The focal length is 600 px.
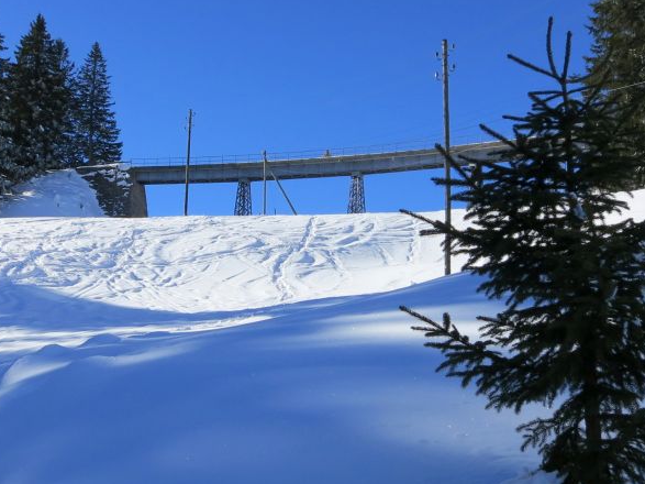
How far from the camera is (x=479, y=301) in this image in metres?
7.09

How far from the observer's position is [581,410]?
8.27ft

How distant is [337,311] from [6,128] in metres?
30.3

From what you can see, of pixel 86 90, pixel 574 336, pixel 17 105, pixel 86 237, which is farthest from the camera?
pixel 86 90

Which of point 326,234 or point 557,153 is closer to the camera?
point 557,153

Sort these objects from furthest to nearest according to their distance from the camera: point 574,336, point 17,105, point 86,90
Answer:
point 86,90
point 17,105
point 574,336

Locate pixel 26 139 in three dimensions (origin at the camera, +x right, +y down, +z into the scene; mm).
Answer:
(-18394, -6404, 36513)

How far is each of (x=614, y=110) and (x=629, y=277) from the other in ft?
2.35

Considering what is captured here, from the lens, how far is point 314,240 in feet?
76.4

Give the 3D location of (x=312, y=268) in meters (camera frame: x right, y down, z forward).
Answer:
(-0.34, 0.88, 19.99)

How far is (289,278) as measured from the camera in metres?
18.9

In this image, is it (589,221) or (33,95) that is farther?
(33,95)

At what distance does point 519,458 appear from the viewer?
355cm

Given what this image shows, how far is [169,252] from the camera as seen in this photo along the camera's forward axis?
69.3ft

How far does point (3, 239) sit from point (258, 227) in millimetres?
9476

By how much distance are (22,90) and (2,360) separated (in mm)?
33831

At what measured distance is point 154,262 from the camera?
19.9m

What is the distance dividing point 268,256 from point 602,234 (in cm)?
1877

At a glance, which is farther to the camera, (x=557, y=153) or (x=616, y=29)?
(x=616, y=29)

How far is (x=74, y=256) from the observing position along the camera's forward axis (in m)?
19.2

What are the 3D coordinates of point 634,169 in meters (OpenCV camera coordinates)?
(1.31, -0.30, 2.55)

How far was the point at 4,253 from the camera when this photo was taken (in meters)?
18.4

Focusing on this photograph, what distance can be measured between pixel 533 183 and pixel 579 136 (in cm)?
26
